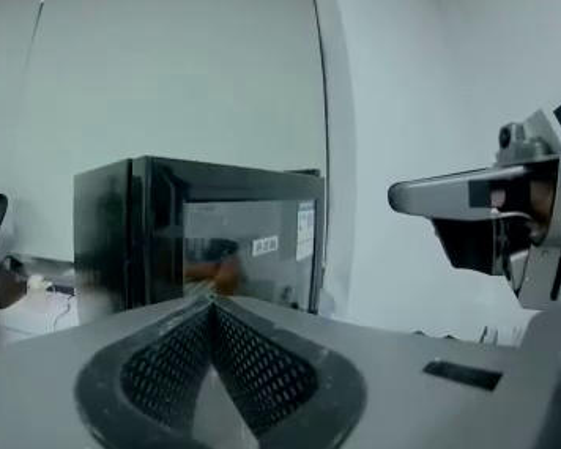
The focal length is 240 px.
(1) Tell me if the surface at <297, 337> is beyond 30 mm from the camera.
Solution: Yes.
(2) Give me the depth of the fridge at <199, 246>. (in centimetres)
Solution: Approximately 24.0 cm.
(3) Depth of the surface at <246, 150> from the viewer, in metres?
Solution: Approximately 1.143 m.
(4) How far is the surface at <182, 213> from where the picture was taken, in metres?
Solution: Approximately 0.216 m.
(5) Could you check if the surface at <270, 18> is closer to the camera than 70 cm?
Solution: No.
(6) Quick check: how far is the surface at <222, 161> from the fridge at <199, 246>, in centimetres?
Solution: Approximately 95.4 cm.
